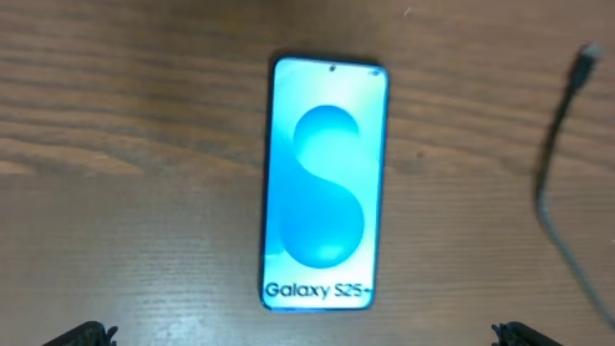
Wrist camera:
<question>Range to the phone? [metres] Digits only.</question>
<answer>0.249</answer>
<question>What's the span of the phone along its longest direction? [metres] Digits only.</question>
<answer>0.157</answer>
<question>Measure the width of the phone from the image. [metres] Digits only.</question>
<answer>0.074</answer>
